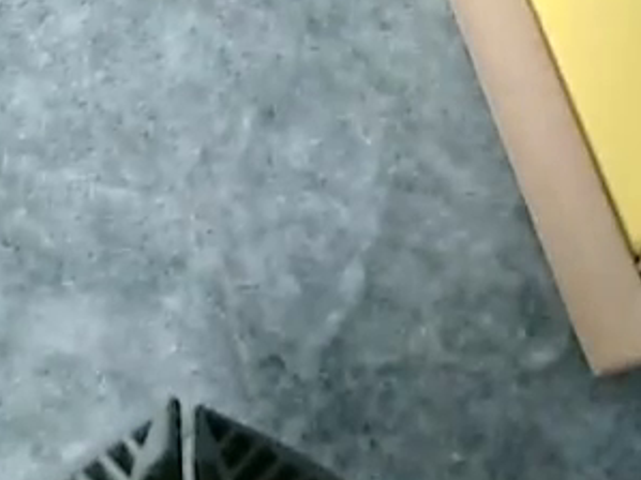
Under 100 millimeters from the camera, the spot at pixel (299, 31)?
no

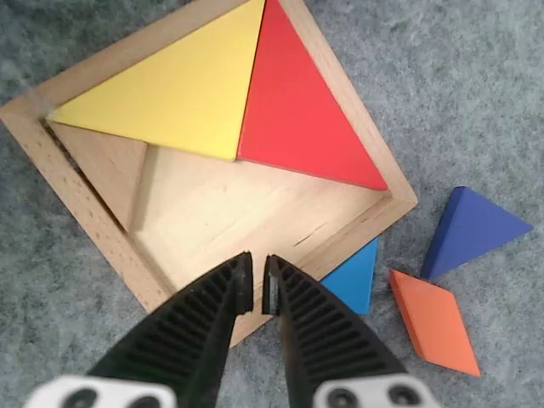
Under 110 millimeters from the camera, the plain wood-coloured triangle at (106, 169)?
no

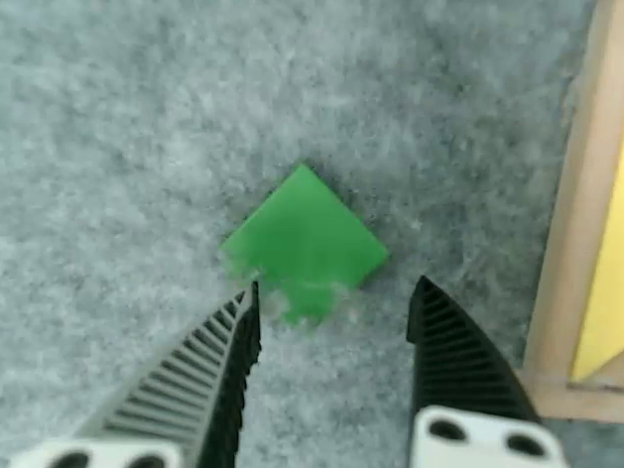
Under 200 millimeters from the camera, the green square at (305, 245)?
yes

